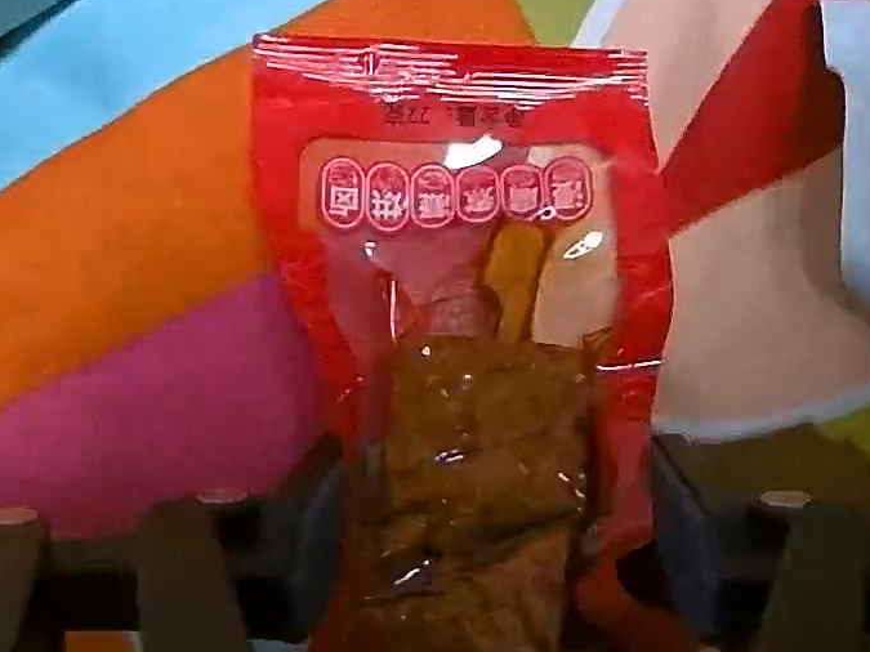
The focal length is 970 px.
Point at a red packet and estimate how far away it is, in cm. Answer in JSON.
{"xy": [462, 211], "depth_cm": 14.6}
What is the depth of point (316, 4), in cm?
18.4
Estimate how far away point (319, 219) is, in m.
0.150
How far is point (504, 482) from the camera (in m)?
0.139
